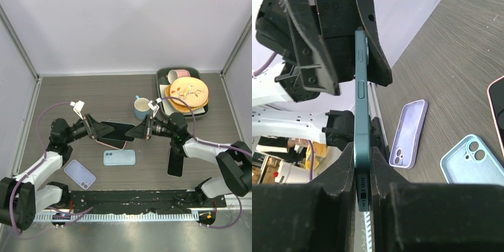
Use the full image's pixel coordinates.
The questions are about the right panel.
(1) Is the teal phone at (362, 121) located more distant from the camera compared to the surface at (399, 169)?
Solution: No
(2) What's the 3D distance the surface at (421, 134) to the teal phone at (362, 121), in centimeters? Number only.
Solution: 32.8
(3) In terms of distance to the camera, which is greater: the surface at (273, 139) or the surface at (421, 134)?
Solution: surface at (273, 139)
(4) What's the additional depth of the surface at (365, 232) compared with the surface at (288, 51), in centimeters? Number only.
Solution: 15.2
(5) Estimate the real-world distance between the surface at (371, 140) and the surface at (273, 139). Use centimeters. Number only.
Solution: 123.6
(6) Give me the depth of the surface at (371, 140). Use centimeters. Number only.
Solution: 53.0
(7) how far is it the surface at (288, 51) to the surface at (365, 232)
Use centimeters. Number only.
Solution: 39.4
